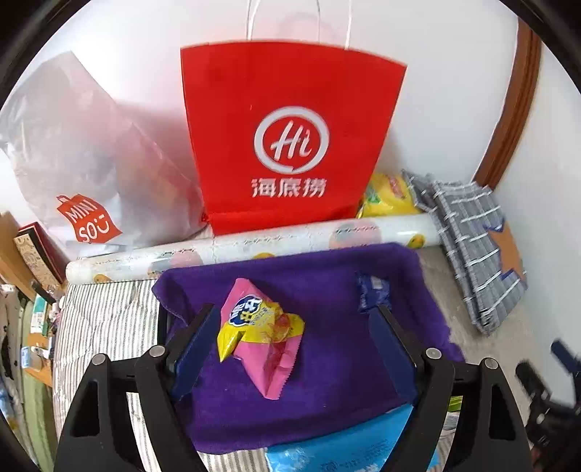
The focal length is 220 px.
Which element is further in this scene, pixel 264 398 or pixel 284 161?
pixel 284 161

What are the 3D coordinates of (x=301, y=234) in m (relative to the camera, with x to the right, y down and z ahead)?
(0.008, -0.017, 0.288)

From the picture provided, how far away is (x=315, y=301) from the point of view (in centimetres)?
27.5

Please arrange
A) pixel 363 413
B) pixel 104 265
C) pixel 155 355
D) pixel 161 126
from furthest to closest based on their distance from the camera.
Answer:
pixel 161 126, pixel 104 265, pixel 363 413, pixel 155 355

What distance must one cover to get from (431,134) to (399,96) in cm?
12.6

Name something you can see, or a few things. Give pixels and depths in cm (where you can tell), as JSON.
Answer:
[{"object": "red paper bag", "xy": [287, 120], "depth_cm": 20.9}, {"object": "small dark blue packet", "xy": [372, 291], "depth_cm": 27.4}, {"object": "purple towel", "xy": [327, 283], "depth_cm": 29.0}, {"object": "yellow snack bag", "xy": [389, 200], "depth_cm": 36.4}, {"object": "pink snack packet", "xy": [260, 334], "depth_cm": 18.6}, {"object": "white Miniso bag", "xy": [80, 171]}]

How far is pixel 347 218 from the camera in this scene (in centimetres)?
34.0

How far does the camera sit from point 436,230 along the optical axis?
0.339 m

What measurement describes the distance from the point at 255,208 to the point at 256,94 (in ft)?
0.511

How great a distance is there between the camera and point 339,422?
0.170m

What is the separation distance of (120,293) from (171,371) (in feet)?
0.944

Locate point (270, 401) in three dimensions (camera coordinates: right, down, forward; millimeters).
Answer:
(-26, 163, 195)

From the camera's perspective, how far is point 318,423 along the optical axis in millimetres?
176

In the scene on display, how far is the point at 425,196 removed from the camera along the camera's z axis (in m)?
0.370

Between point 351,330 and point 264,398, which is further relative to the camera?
point 351,330

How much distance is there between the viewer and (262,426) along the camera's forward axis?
17.3 cm

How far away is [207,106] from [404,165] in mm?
412

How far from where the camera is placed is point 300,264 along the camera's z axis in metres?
0.284
